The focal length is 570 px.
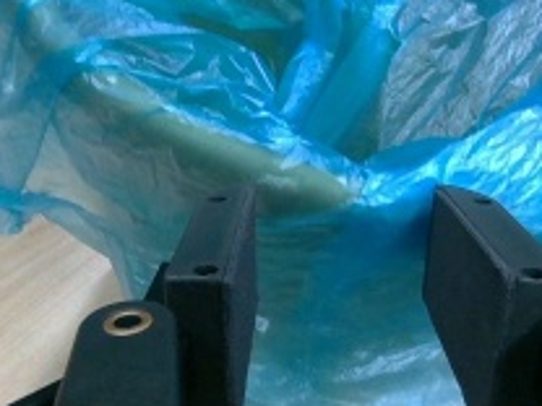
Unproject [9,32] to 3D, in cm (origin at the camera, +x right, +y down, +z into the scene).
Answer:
(-6.3, -4.1, 14.0)

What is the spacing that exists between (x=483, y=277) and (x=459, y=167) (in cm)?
3.9

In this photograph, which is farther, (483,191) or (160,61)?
(160,61)

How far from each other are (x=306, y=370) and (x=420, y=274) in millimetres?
46

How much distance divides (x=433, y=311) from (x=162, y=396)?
5.7 cm

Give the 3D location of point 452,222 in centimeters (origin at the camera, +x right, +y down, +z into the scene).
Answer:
(2.9, 0.3, 9.1)

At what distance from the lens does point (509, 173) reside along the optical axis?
0.374 ft

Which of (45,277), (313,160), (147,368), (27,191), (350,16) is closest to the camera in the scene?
(147,368)

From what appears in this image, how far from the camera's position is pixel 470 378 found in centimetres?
8.2

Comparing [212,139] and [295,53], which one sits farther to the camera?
[295,53]

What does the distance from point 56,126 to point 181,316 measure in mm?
83

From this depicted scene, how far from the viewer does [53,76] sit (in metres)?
0.13

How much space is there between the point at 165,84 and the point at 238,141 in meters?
0.03

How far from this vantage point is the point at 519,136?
11.9 cm

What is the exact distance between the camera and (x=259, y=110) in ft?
0.41

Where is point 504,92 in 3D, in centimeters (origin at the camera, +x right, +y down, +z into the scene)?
(7.7, -3.7, 18.4)

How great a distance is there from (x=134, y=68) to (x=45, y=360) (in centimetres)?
20.3

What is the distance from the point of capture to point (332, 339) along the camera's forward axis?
0.435 ft

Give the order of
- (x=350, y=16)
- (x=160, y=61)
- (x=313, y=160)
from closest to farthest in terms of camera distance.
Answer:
(x=313, y=160) < (x=160, y=61) < (x=350, y=16)

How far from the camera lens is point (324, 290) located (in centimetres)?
12.0

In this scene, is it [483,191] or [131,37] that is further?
[131,37]

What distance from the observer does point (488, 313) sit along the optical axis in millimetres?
76

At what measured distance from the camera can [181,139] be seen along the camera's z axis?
10.5 centimetres
